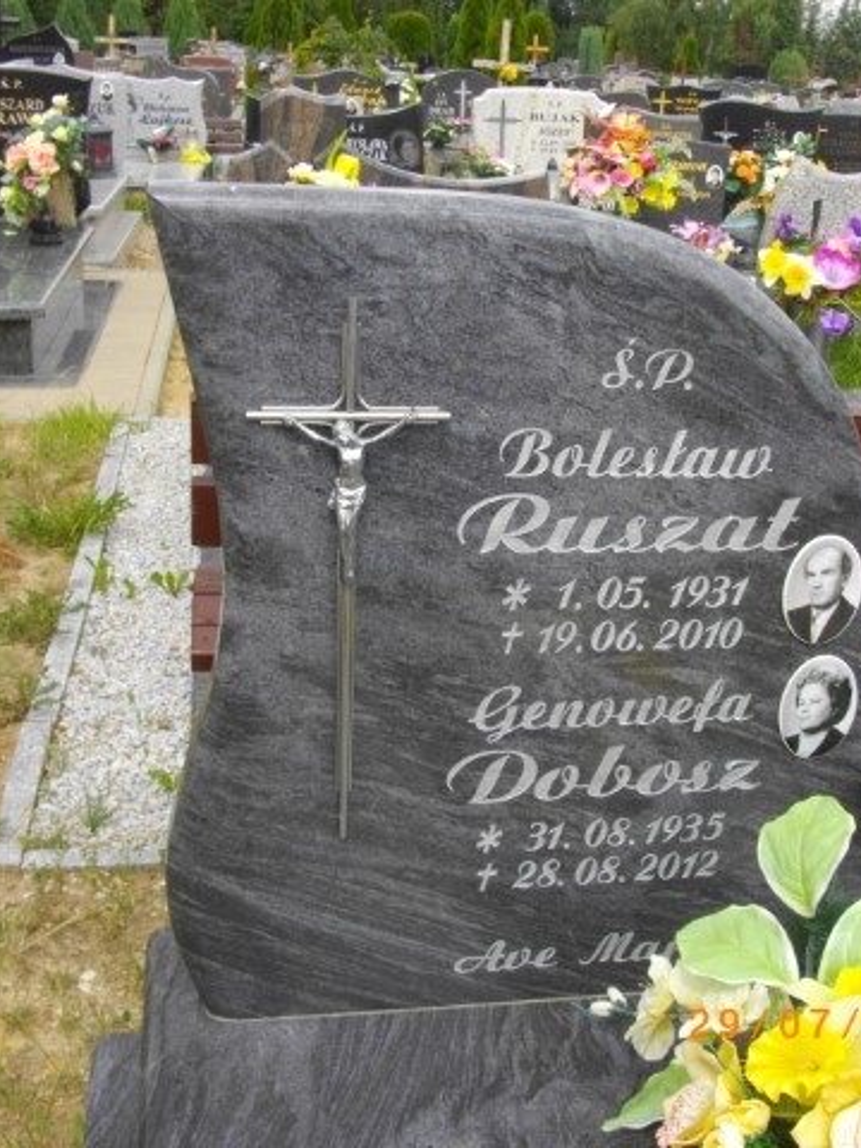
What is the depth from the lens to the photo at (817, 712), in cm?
153.8
